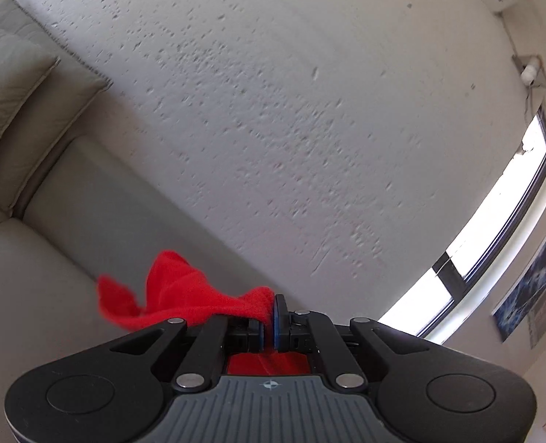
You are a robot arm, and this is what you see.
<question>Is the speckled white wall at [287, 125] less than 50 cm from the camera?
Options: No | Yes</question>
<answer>No</answer>
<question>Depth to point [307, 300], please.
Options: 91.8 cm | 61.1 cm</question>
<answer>91.8 cm</answer>
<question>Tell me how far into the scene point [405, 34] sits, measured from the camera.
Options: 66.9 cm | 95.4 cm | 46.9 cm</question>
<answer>66.9 cm</answer>
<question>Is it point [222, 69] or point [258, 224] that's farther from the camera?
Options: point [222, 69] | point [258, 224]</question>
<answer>point [258, 224]</answer>
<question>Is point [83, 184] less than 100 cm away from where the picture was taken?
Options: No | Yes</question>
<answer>Yes</answer>
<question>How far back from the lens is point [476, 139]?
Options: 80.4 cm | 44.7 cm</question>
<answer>80.4 cm</answer>
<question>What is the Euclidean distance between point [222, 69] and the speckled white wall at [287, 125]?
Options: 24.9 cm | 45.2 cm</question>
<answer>24.9 cm</answer>
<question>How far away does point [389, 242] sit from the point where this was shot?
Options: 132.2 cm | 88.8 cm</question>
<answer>88.8 cm</answer>
